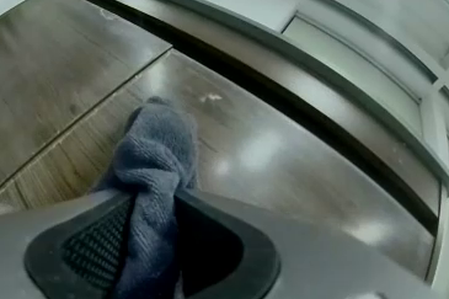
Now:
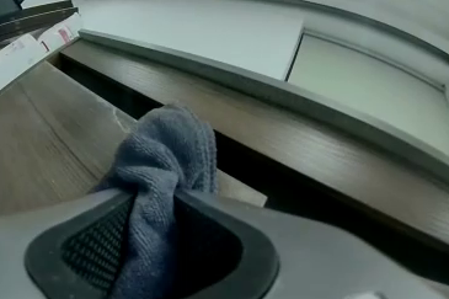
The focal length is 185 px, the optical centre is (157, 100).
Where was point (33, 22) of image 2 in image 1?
out of view
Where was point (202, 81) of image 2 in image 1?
out of view
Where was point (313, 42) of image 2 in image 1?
[302, 25]
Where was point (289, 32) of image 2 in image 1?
[279, 10]
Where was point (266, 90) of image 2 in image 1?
[192, 3]
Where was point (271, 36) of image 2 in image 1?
[261, 10]
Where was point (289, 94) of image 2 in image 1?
[204, 4]
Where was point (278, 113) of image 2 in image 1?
[196, 15]
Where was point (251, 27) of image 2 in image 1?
out of view
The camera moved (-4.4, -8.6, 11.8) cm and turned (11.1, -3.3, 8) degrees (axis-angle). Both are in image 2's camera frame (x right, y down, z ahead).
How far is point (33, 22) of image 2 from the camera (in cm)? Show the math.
Match in image 1: out of view, so can't triangulate
Estimated depth ≈ 198.9 cm
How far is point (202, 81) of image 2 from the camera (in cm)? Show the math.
Match in image 1: out of view, so can't triangulate
Estimated depth ≈ 17.7 cm
